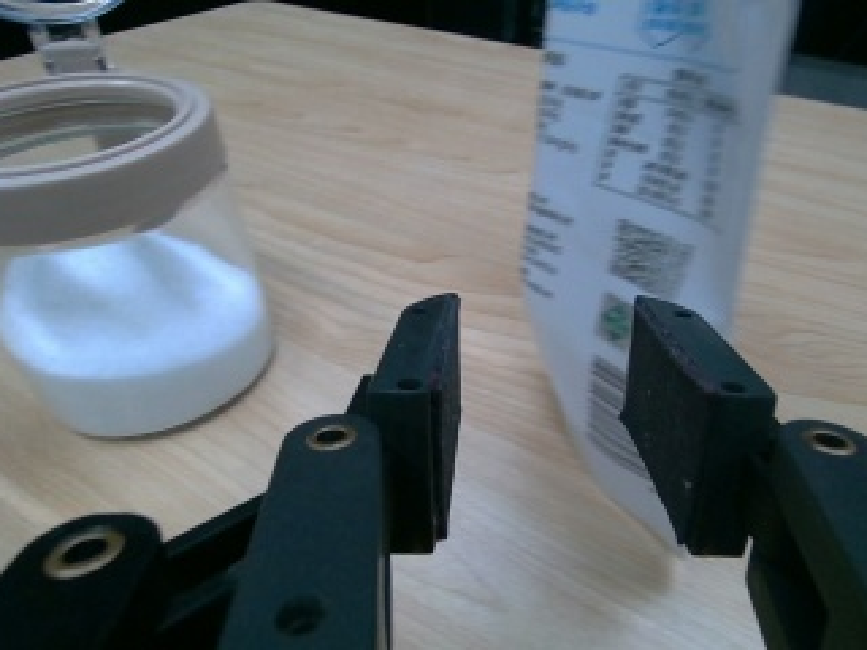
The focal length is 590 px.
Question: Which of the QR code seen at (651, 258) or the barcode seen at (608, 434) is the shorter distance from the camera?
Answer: It looks like the QR code is nearer.

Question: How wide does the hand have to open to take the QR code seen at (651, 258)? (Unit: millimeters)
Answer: 13 mm

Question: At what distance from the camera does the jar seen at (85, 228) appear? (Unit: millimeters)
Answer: Roughly 144 mm from the viewpoint.

